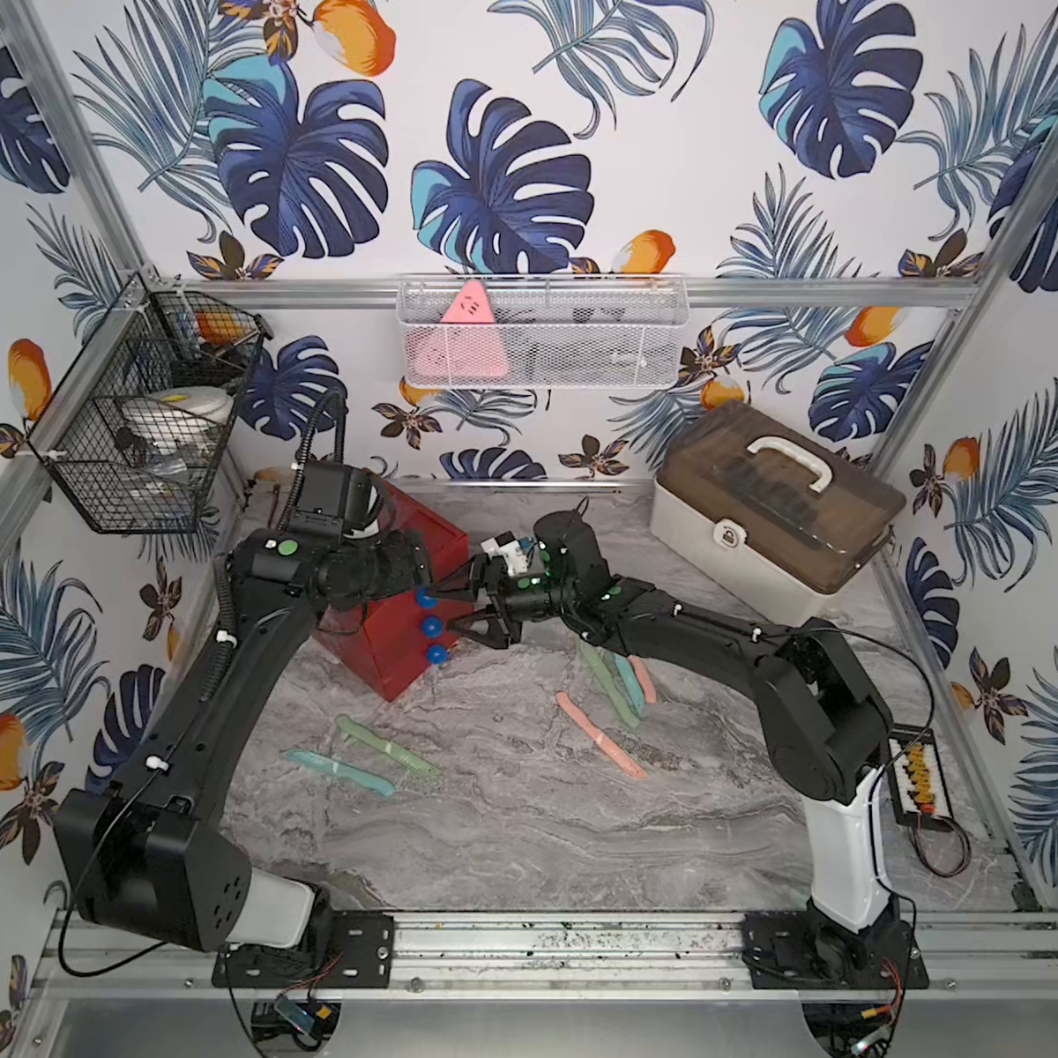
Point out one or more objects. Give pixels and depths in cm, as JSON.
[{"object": "black wire basket", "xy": [136, 438], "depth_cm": 83.8}, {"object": "white storage box brown lid", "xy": [741, 484], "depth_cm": 94.6}, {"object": "pink triangle item", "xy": [466, 351], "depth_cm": 89.4}]
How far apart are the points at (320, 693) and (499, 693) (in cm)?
26.6
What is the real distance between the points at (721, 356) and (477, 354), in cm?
42.1
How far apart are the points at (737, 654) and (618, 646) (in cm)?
15.4
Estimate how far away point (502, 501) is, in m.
1.23
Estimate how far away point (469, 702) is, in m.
0.97
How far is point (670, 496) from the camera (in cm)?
105.0
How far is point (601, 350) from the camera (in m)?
0.98
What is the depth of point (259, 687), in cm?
49.2
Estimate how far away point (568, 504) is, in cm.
122.0
